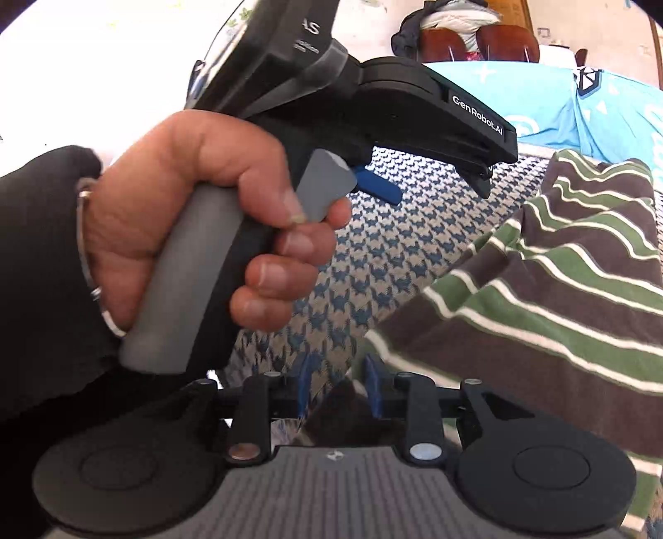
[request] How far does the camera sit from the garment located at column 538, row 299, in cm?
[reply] Roughly 17.9 cm.
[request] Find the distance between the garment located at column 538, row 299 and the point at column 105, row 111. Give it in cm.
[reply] Roughly 123.7 cm.
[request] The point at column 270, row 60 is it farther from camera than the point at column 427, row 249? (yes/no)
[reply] No.
